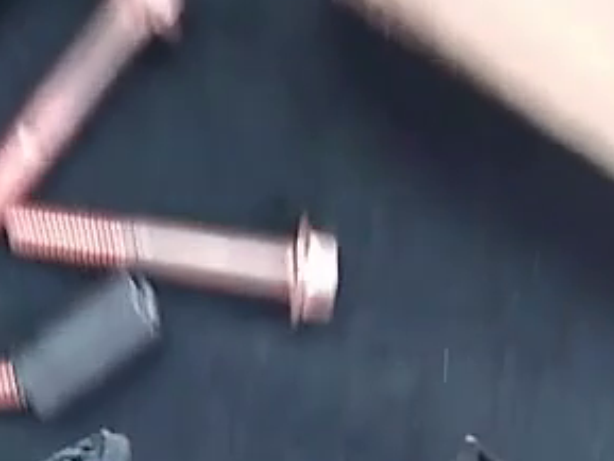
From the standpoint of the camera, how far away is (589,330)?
23.4cm

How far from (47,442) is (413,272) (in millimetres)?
96

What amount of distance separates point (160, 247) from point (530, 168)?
0.277 ft

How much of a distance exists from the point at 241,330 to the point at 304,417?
0.086 feet

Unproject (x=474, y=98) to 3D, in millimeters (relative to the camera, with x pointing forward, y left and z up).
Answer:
(225, -36, 29)

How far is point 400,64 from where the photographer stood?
8.73 inches

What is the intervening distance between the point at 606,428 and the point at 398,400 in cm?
4.9

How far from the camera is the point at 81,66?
0.213 meters

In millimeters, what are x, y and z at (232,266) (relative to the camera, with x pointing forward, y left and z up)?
(220, 17, -8)

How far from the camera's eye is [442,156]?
22.6cm

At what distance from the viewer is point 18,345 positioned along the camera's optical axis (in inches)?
8.67

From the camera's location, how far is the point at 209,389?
227mm

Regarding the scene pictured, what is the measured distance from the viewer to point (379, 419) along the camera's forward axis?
9.16 inches

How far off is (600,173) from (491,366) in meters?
0.049

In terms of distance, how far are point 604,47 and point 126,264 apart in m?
0.112

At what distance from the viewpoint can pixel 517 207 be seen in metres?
0.229

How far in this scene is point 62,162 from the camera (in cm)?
21.7

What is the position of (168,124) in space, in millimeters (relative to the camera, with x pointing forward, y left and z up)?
(218, 31, 24)
